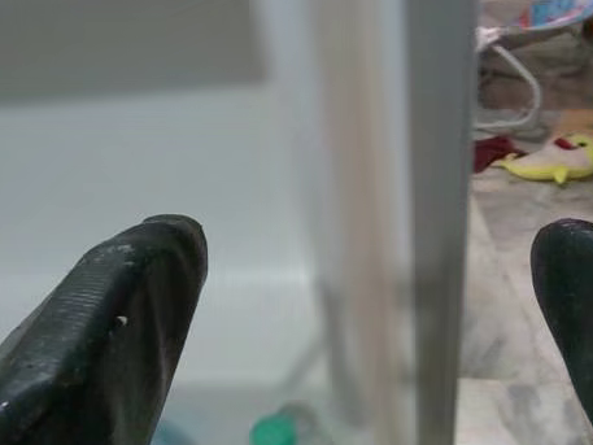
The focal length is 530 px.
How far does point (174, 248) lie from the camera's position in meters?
0.084

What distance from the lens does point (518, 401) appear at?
90.6cm

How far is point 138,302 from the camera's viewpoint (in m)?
0.073

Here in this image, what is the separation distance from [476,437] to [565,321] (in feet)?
2.957

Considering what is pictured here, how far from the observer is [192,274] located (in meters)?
0.098

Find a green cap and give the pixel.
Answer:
(270,435)

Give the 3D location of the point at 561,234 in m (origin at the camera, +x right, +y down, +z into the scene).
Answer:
(0.047, 0.002, 0.090)

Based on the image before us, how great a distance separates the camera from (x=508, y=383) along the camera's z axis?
0.930m

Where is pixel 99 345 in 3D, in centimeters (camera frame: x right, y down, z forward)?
(-2.2, 1.4, 6.2)

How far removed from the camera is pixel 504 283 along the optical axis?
1063 millimetres

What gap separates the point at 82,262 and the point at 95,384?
2.5 centimetres

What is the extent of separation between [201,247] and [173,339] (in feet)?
0.068

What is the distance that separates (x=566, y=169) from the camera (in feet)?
4.053

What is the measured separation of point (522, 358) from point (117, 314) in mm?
1018

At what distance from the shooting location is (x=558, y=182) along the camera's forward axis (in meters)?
1.244
